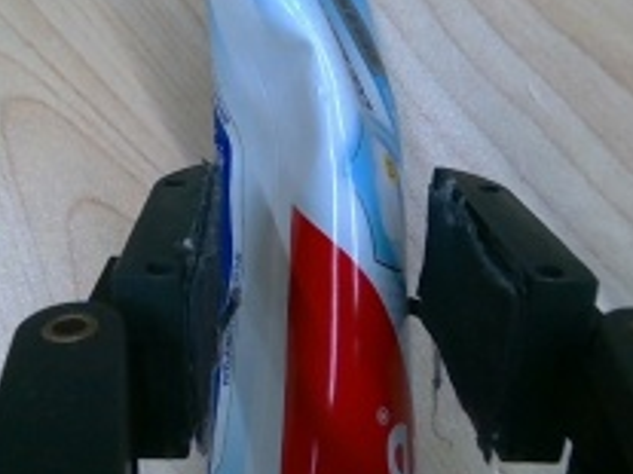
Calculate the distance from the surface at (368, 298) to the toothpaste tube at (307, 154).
About 19 mm.
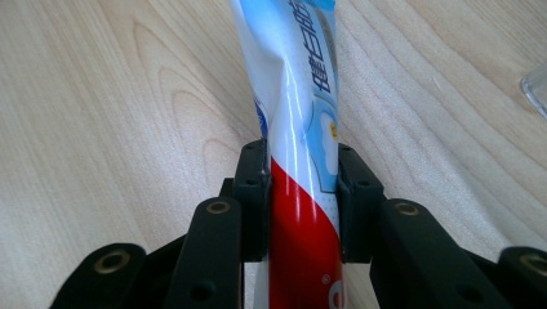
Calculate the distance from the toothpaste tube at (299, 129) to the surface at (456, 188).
About 75 mm.
